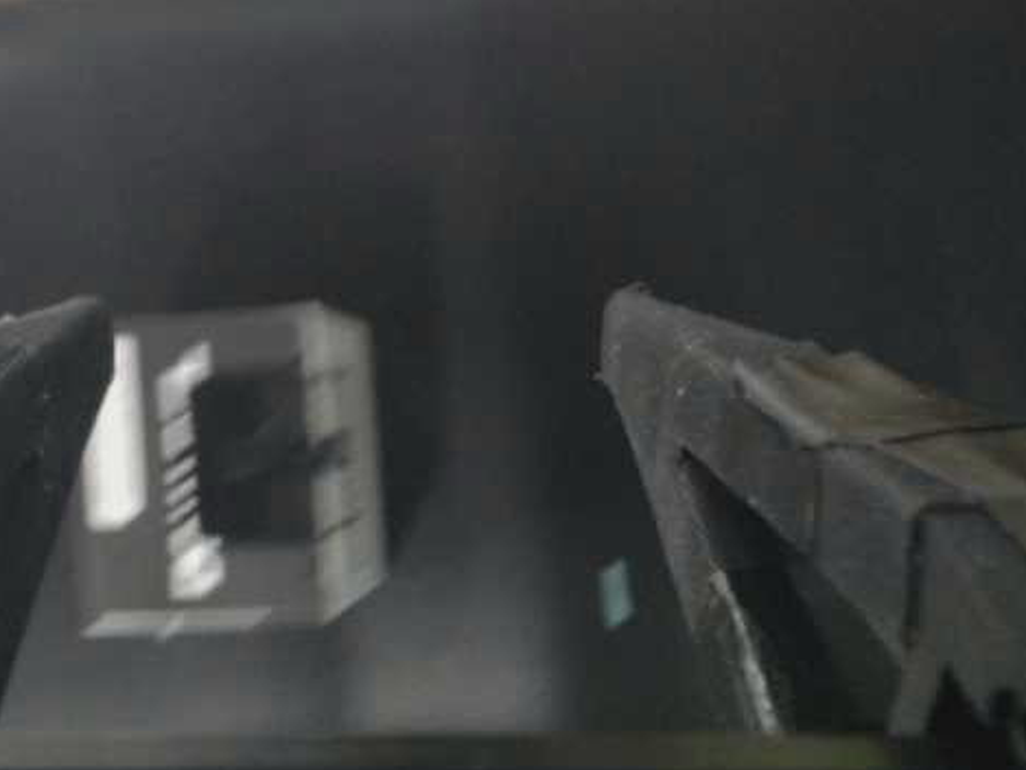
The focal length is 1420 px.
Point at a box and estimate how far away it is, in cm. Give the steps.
Location: (226, 515)
Edge pixels: (210, 314), (234, 630)
Size in pixels = √((234 − 210)² + (630 − 314)²) = 317 px
Actual size ≈ 5.9 cm
Distance = focal length × actual size ÷ size in pixels = 1420 × 5.9 ÷ 317 = 26.4 cm
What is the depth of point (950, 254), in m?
0.293
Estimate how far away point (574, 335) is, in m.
0.307
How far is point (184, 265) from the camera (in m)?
0.326
